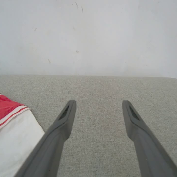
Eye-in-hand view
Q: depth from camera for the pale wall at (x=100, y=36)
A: About 0.470 m from the camera.
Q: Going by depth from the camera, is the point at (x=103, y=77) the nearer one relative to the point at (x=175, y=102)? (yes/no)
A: no
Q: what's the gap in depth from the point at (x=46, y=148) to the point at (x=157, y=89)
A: The point at (x=157, y=89) is 0.283 m farther back.
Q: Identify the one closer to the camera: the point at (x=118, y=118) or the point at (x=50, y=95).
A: The point at (x=118, y=118) is closer to the camera.
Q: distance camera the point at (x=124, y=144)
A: Estimated at 0.201 m.
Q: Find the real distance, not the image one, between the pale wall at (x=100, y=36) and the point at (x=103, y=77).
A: Close to 0.171 m.
